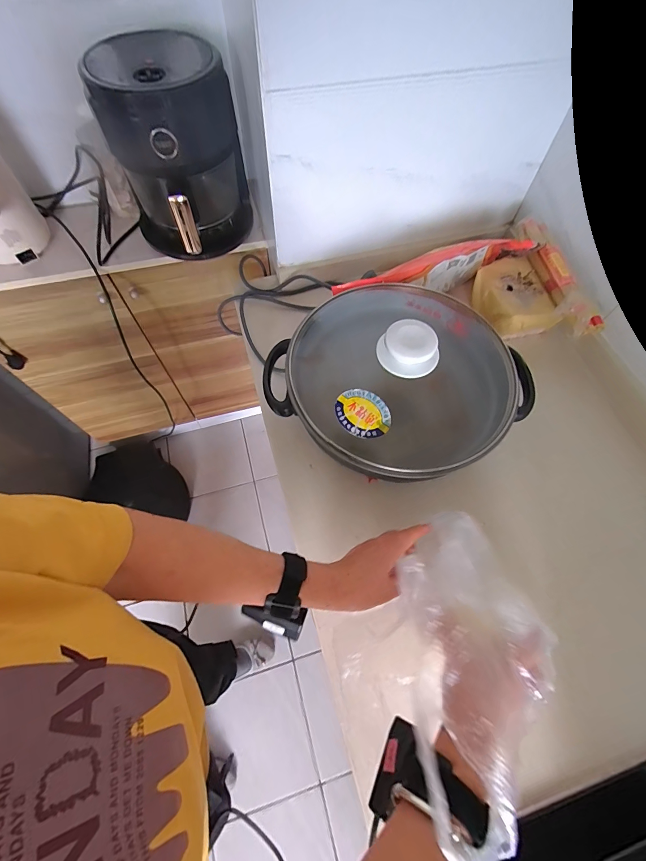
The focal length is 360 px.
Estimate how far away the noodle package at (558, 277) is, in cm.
61.5
